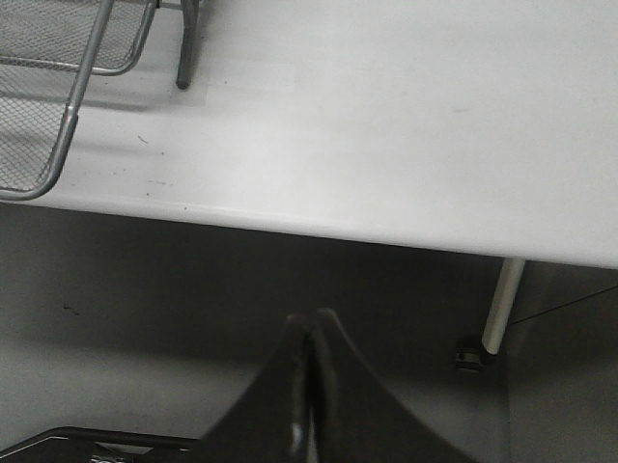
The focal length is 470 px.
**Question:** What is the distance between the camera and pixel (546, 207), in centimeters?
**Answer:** 38.7 cm

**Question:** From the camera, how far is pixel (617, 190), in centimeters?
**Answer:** 39.6 cm

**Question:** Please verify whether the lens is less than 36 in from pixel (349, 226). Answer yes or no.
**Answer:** Yes

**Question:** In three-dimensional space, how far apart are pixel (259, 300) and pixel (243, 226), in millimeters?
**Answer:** 723 mm

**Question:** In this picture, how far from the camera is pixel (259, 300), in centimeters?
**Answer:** 107.6 cm

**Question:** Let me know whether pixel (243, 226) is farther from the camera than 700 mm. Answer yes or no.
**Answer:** No

